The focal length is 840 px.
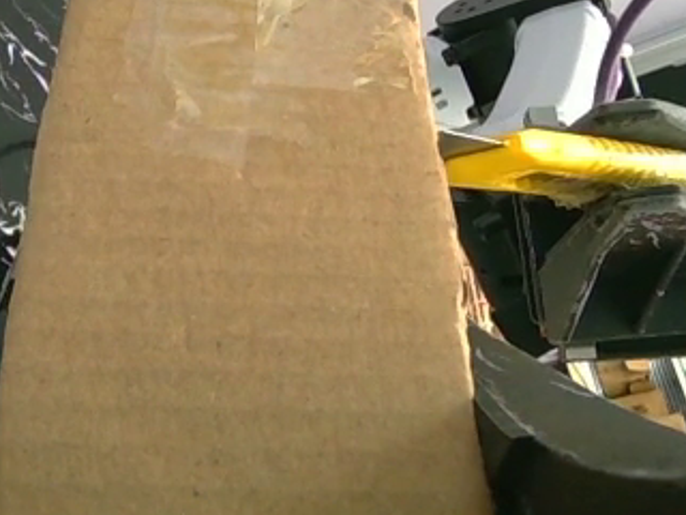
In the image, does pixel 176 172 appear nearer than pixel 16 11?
Yes

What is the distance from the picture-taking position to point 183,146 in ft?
0.333

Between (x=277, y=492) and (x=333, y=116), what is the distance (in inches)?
1.87

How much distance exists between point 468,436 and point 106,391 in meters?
0.037

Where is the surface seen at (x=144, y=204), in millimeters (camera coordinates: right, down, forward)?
(-23, -6, 97)

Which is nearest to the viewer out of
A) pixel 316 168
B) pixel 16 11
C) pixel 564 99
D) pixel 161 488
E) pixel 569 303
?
pixel 161 488

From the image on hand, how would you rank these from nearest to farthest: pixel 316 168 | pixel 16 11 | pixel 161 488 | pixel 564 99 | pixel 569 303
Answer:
pixel 161 488
pixel 316 168
pixel 569 303
pixel 564 99
pixel 16 11

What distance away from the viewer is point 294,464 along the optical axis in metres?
0.086

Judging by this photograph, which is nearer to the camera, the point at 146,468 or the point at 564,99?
the point at 146,468

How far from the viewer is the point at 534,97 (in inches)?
18.52

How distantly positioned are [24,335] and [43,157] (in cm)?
2.4

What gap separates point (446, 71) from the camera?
0.602 metres

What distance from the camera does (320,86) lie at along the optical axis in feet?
0.360

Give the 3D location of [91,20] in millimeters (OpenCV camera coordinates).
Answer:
(-35, -32, 110)

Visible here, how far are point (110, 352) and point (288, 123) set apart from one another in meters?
0.037

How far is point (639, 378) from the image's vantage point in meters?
4.234

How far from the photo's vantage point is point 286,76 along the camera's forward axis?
110mm

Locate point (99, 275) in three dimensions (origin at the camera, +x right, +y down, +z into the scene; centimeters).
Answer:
(-2.7, 0.2, 9.1)

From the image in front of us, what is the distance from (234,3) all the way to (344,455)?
64 mm

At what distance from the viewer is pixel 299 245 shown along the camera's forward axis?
9.7 cm

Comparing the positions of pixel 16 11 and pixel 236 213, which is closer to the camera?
pixel 236 213

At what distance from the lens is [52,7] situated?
0.751 m

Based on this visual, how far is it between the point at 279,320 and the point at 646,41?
0.936 meters
